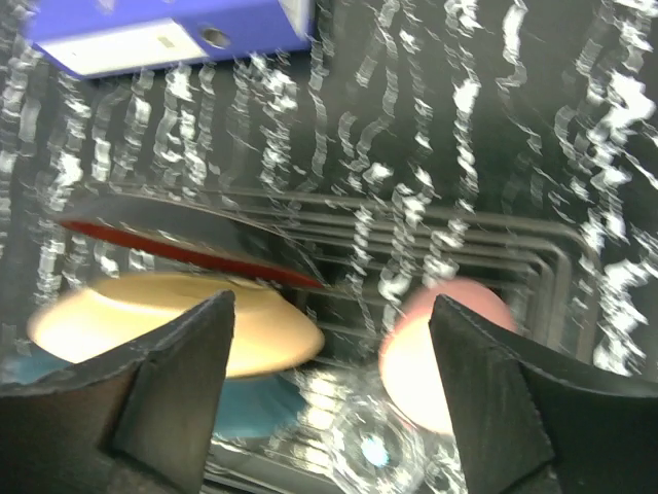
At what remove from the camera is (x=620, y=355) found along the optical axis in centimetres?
30.5

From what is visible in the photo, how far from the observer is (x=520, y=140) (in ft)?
1.12

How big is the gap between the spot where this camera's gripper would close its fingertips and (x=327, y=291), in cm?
23.7

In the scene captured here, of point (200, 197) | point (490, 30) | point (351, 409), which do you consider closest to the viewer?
point (351, 409)

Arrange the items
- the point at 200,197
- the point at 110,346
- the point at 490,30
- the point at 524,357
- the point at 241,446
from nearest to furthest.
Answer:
the point at 524,357
the point at 110,346
the point at 490,30
the point at 241,446
the point at 200,197

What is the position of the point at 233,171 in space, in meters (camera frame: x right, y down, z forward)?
(-0.106, -0.086, 0.431)

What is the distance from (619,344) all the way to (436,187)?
18.9 cm

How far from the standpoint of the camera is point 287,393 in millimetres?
298

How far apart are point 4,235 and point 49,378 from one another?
612 mm

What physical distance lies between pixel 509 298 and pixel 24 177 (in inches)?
24.36

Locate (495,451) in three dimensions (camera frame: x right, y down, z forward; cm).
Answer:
(3.7, 4.5, 9.1)

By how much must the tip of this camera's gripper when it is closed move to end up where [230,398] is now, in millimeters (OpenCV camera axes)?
(-61, 71, 98)

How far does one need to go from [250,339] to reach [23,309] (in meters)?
0.45

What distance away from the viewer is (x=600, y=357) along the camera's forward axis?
1.014 feet

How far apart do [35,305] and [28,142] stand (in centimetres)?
22.2

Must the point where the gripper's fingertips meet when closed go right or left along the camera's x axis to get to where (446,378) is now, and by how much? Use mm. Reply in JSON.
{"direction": "right", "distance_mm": 38}

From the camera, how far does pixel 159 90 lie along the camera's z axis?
18.67 inches

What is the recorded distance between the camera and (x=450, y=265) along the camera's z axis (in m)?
0.35

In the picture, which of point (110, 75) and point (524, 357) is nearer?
point (524, 357)

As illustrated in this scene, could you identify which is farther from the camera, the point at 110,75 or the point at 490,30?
the point at 110,75

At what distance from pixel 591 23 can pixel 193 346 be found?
398 millimetres

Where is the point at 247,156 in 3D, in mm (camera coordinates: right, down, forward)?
(-91, -100, 427)

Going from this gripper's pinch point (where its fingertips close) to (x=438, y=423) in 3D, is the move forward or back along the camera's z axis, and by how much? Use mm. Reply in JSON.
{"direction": "forward", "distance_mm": 52}

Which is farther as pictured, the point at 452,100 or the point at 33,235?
the point at 33,235

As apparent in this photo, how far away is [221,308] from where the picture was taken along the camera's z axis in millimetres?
136

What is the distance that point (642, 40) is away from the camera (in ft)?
1.04

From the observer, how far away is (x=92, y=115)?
507 millimetres
